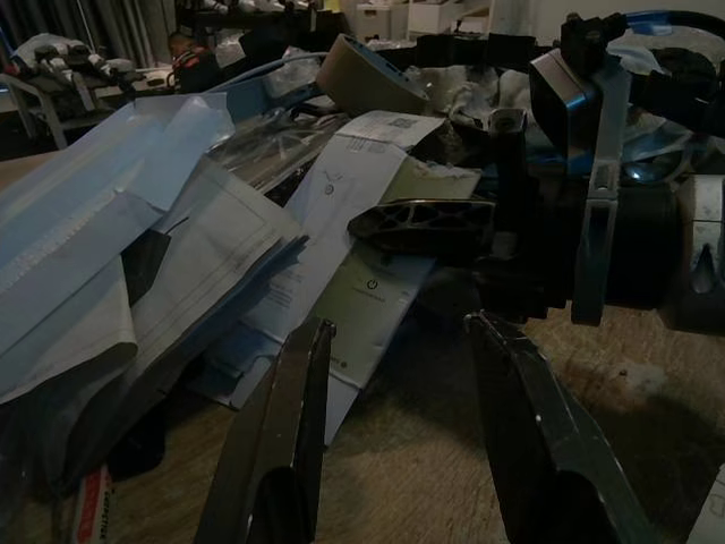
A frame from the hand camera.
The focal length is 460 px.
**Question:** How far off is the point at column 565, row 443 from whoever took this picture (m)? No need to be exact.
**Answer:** 0.07 m.

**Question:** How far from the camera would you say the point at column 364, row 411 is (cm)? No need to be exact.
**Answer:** Its depth is about 19 cm.

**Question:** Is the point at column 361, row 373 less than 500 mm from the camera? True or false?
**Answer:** true

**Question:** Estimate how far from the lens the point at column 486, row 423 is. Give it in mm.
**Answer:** Around 93 mm.

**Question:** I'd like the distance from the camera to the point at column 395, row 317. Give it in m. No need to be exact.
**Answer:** It's about 0.20 m away.

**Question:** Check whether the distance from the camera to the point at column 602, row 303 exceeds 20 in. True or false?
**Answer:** false

